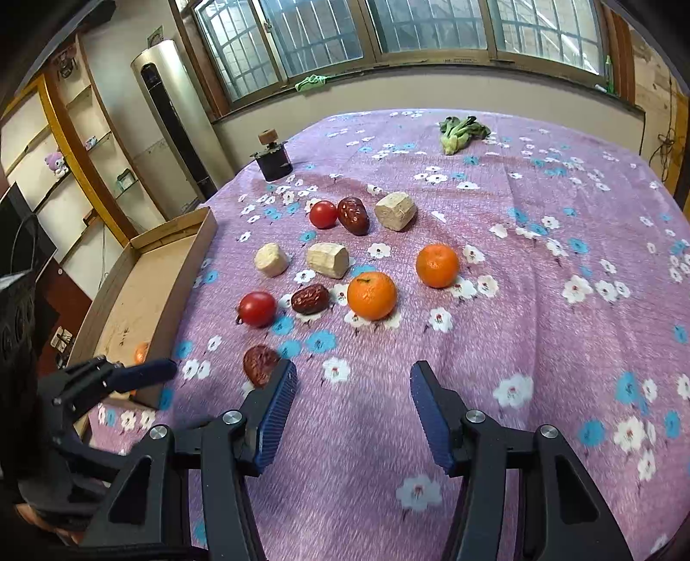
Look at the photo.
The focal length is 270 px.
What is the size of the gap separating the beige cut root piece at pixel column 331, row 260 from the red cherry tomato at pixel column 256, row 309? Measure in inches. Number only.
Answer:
1.7
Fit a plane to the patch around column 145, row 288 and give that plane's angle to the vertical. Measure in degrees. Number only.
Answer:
84
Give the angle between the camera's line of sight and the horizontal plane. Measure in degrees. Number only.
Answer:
45
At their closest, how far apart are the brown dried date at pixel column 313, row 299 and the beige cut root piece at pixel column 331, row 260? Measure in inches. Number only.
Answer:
0.7
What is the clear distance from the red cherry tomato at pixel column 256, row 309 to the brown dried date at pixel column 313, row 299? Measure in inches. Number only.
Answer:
0.6
